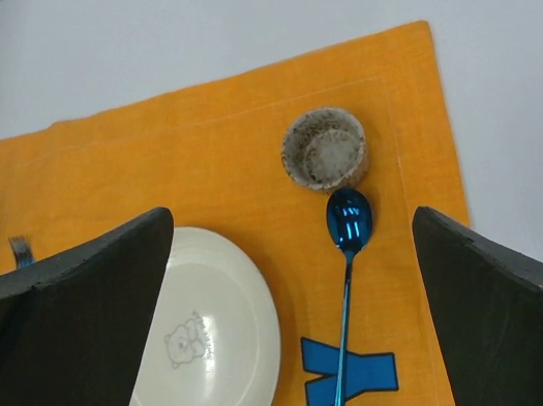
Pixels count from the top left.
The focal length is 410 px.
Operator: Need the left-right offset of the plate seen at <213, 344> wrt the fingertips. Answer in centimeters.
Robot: My estimate is 7.3 centimetres to the left.
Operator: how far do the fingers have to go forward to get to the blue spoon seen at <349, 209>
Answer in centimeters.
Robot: Something like 9.7 centimetres.
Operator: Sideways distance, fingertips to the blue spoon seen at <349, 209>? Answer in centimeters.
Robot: 4.1 centimetres to the right, more or less.
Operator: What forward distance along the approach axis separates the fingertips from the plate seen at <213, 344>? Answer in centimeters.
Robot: It's 2.3 centimetres.
